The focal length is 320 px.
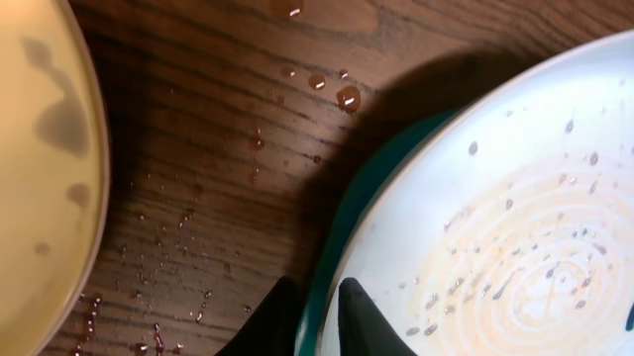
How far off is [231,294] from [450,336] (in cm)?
8.4

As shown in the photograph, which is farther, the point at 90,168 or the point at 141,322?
the point at 141,322

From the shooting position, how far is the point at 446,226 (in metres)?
0.104

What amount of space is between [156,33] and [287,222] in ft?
0.249

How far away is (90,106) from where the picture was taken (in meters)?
0.097

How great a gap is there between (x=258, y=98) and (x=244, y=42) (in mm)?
18

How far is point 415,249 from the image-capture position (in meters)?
0.105

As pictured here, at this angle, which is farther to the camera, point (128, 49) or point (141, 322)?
point (141, 322)

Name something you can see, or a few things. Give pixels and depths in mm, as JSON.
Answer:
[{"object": "white plate", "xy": [495, 227], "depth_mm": 108}]

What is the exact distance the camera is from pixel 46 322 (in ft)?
0.351

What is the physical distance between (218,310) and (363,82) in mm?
101

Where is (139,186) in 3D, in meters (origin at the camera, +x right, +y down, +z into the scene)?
(-0.061, 0.002, 0.108)

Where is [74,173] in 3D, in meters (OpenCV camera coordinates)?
(-0.076, -0.002, 0.100)

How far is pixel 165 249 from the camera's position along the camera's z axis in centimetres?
11.5

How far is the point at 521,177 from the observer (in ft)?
0.339

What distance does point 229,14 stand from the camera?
3.99 inches

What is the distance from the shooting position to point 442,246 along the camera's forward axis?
107 millimetres
